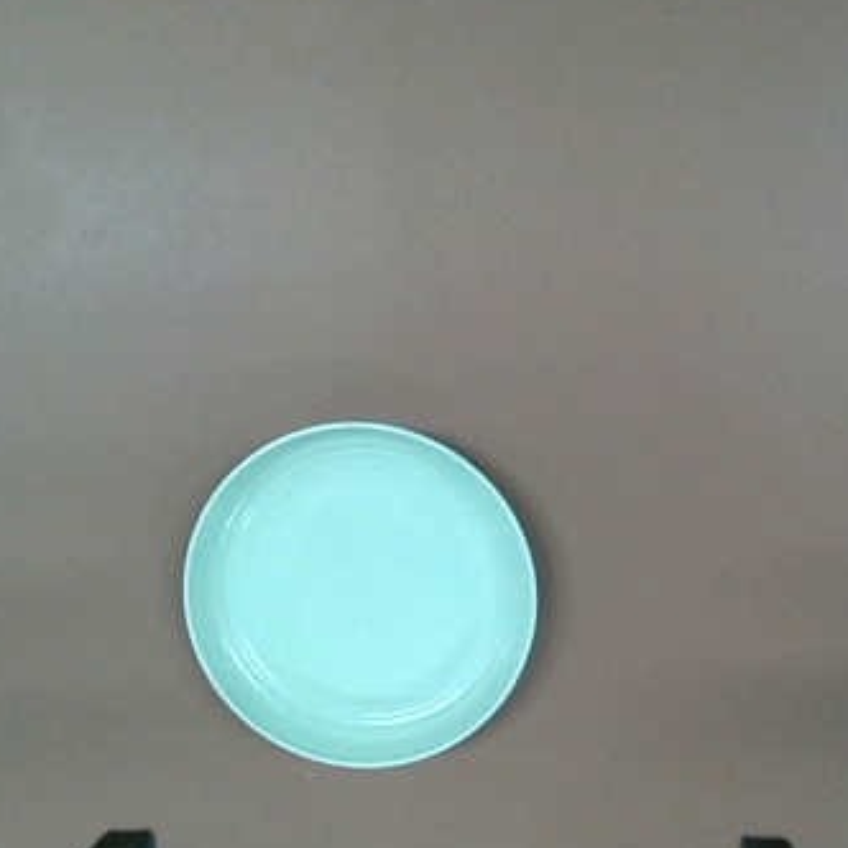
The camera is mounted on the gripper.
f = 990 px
Not the length, the width: how wide is the blue plate (millimeters)? No need to be exact. Answer: 198
Guess how far the blue plate is from the lens. In millimeters, please. No need to be exact. Answer: 574
